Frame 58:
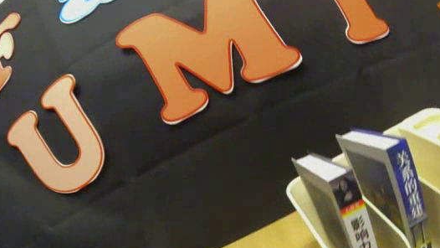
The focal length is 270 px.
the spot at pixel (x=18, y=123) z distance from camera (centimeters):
68
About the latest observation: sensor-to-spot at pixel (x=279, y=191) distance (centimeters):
70
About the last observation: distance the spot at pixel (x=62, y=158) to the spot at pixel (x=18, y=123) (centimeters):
22
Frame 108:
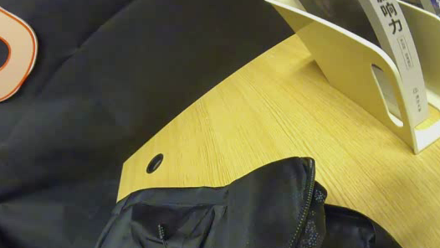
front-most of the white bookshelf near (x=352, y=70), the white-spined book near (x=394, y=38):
white-spined book
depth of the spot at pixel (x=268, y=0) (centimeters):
33
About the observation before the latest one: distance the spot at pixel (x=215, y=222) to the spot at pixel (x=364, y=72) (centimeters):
64
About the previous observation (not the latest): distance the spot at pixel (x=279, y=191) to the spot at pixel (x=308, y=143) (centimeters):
17
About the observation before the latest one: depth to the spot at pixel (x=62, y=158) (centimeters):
69
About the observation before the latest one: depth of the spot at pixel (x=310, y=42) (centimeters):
65
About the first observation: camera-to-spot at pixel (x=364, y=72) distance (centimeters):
65
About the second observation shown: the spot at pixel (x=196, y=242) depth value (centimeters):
28
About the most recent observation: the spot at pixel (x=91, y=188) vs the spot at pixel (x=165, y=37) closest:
spot at pixel (x=165, y=37)
